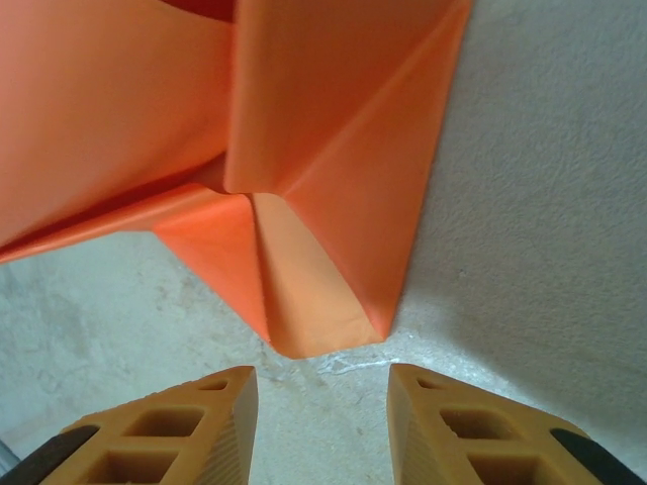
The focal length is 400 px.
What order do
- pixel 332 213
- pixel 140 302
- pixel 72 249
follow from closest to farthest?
pixel 332 213 → pixel 140 302 → pixel 72 249

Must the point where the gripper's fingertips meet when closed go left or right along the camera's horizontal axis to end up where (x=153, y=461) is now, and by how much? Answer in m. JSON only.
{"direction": "left", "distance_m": 0.026}

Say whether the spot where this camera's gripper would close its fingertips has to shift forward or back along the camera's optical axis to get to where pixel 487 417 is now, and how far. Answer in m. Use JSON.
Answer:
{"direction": "back", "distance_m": 0.022}

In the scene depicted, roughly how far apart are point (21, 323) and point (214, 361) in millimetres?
249

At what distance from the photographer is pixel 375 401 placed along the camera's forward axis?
121 mm

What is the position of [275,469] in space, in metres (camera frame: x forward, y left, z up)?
(0.160, 0.018, -0.093)

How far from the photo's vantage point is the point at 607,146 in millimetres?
75

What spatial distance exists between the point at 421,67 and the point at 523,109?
2.4 centimetres

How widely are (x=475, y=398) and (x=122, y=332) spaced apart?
196mm

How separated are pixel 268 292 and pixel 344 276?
3.1 centimetres

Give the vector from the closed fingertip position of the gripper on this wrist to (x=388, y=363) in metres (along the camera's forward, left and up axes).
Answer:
(0.022, -0.019, -0.002)

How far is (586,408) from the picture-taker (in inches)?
3.42

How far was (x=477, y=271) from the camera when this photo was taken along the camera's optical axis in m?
0.094

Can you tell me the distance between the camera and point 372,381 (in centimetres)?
12.0

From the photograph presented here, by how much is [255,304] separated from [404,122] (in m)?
0.079

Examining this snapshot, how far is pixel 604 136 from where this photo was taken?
0.075 metres

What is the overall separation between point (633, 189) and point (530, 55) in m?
0.032

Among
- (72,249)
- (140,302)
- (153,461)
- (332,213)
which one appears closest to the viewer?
(153,461)

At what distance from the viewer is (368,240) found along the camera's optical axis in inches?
4.26

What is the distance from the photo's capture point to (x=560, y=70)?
0.076m

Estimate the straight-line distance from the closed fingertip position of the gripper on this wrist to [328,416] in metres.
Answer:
0.049

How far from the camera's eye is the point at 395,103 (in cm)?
9.5

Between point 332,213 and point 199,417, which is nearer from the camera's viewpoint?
point 199,417

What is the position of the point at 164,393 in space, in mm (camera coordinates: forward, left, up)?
(77, 31, -30)

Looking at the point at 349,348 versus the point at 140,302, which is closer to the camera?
the point at 349,348

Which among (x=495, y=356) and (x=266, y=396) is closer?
(x=495, y=356)

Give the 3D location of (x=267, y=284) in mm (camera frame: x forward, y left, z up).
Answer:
(134, 18, -15)
